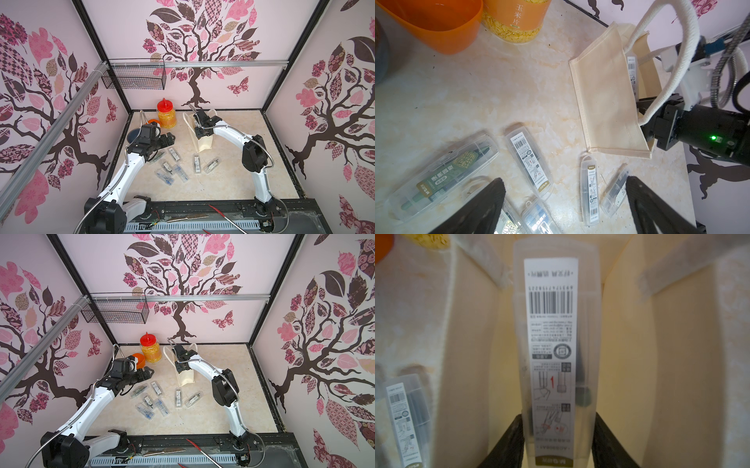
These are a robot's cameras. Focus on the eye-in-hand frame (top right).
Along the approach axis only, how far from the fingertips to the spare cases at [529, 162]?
around 11.7cm

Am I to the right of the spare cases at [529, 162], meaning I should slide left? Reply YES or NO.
YES

